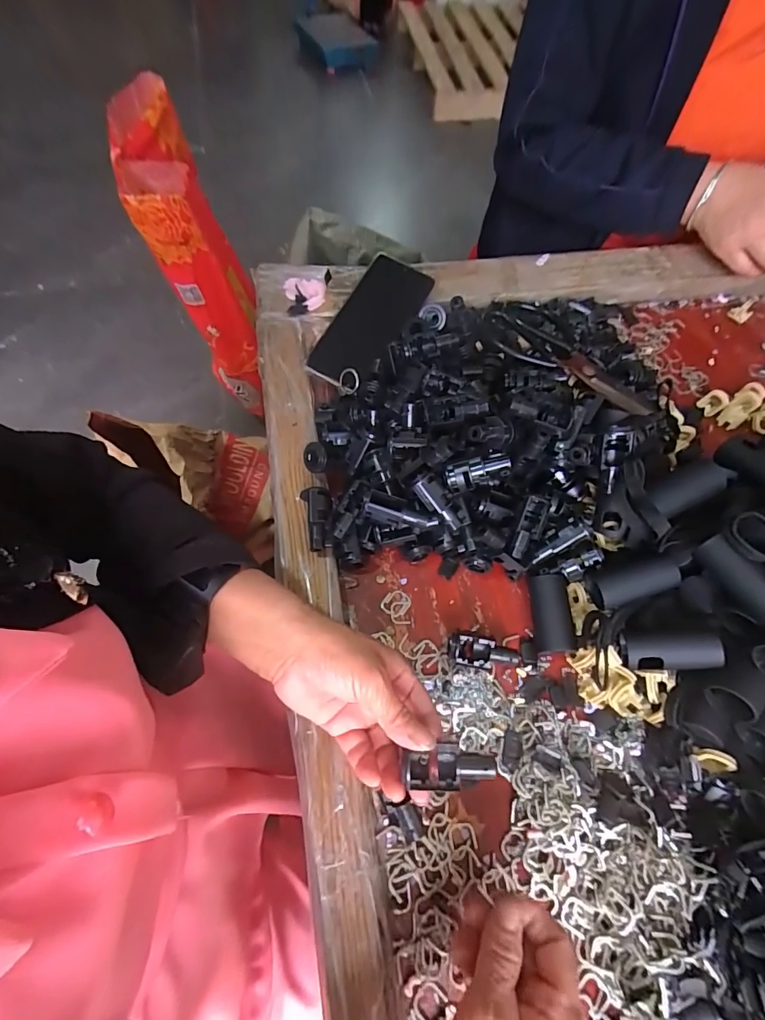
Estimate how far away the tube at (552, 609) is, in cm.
36.0
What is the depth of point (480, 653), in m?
0.335
